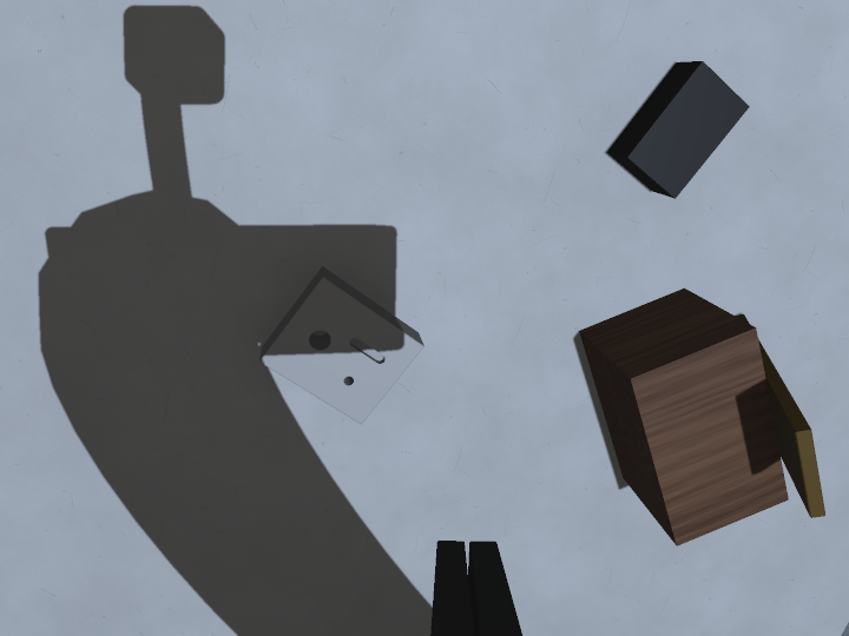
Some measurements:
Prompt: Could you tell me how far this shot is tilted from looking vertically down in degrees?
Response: 21 deg

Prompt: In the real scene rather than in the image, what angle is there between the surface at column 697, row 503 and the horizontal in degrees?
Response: 0 deg

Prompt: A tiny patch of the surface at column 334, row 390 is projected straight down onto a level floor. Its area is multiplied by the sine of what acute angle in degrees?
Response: 90 deg

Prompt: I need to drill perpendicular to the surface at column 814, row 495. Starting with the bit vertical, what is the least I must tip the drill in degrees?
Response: 20 deg

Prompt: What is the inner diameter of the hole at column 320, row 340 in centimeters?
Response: 1.1 centimetres

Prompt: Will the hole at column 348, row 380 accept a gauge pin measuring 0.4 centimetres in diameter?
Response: yes

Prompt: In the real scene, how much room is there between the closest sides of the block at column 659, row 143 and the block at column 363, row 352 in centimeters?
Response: 14.2 centimetres

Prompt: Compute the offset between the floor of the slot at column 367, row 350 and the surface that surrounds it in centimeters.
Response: 0.4 centimetres

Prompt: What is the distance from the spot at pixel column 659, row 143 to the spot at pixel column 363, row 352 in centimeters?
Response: 18.6 centimetres

